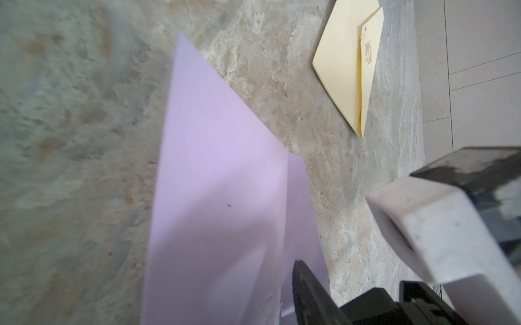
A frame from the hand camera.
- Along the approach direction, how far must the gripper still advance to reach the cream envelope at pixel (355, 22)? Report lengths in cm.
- It's 20.9 centimeters.
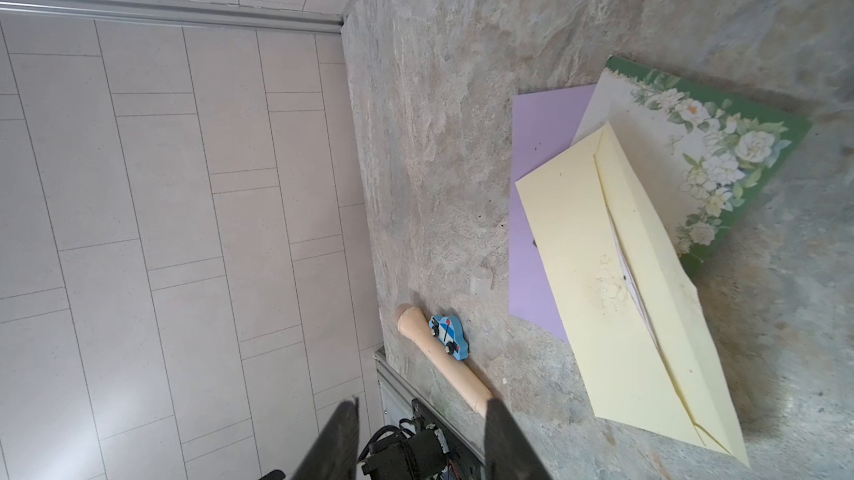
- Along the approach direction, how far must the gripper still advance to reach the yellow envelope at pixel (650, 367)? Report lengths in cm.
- It's 12.5 centimeters.
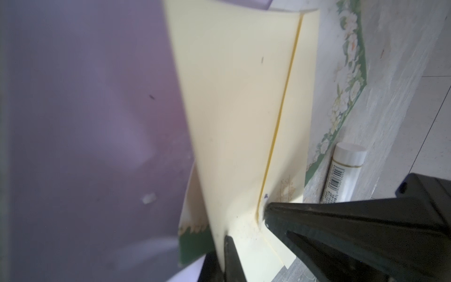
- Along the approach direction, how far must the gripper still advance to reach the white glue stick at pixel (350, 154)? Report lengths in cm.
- It's 7.9 centimeters.
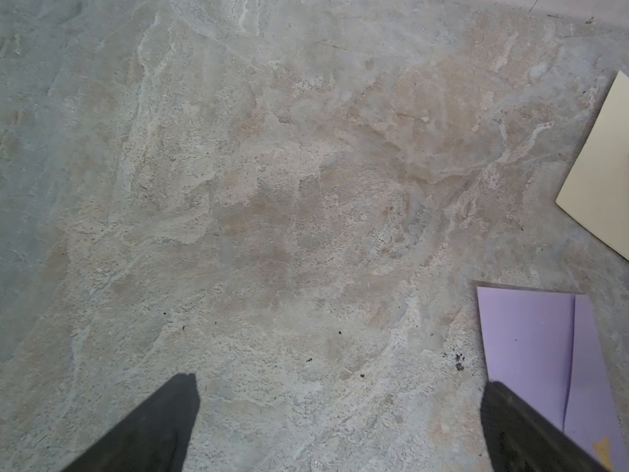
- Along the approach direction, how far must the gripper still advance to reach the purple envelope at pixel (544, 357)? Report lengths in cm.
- It's 11.0 centimeters.
